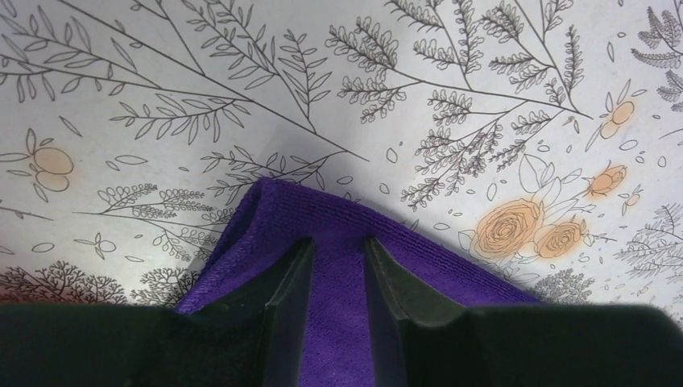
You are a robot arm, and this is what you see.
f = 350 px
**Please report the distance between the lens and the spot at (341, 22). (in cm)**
10.5

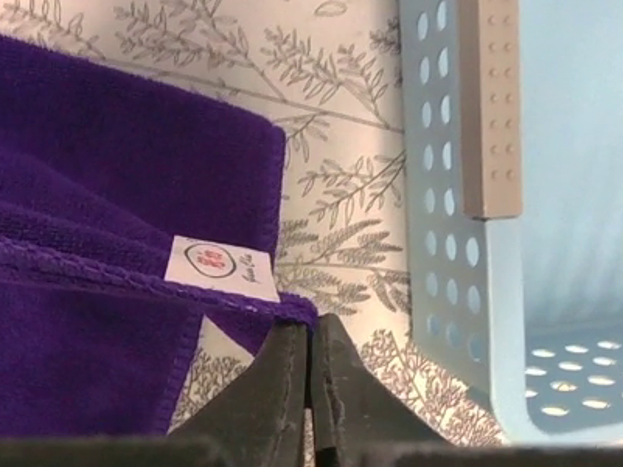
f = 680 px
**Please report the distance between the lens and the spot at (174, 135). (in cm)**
22.3

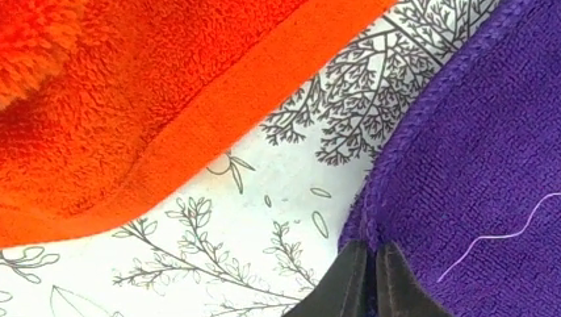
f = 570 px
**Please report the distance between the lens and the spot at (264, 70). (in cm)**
13.7

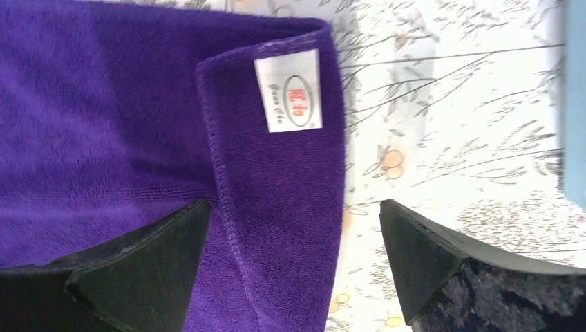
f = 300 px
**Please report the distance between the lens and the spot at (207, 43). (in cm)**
12.5

